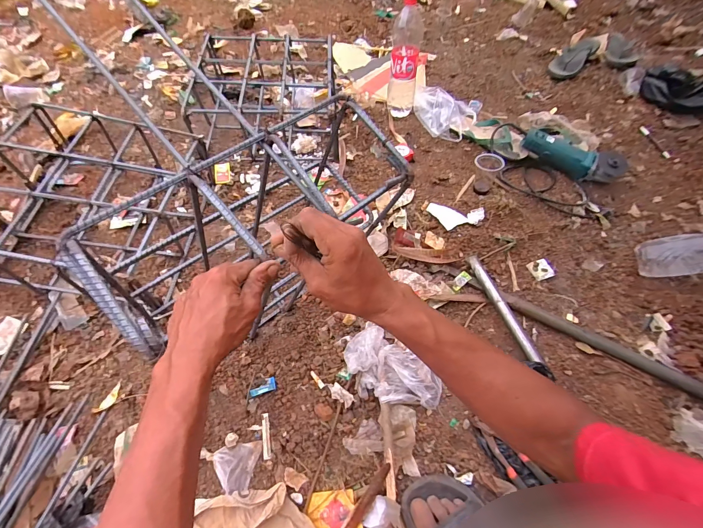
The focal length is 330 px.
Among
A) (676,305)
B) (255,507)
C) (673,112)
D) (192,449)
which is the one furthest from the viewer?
(673,112)

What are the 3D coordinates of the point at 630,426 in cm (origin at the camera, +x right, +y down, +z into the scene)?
(50.3, 29.2, 59.9)

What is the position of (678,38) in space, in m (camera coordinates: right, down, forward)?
(1.365, -0.939, 1.387)

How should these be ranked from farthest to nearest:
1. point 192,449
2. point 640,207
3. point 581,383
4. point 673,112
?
point 673,112, point 640,207, point 581,383, point 192,449

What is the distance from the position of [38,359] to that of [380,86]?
1220 mm

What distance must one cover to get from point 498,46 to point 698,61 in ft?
2.40

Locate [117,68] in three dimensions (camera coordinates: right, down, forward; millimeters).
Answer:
(-839, -701, 1190)

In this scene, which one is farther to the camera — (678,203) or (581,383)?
(678,203)

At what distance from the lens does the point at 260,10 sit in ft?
4.64

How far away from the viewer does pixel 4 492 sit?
1.710ft

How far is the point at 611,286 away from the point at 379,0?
5.320ft

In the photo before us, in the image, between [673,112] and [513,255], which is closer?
[513,255]

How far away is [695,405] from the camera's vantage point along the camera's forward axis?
61.5 centimetres

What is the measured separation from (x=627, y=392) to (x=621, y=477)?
51.7 centimetres

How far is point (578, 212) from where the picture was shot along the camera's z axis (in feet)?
2.92

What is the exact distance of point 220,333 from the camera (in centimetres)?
30.0

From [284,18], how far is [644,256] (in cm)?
153.7

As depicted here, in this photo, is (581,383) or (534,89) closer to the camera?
(581,383)

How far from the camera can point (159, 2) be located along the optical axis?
1.42 m

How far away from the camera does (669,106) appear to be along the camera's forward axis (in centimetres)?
112.4

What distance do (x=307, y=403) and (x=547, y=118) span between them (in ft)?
3.50

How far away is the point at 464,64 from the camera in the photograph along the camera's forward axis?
1.31m

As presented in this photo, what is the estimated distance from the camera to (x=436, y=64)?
4.326 feet
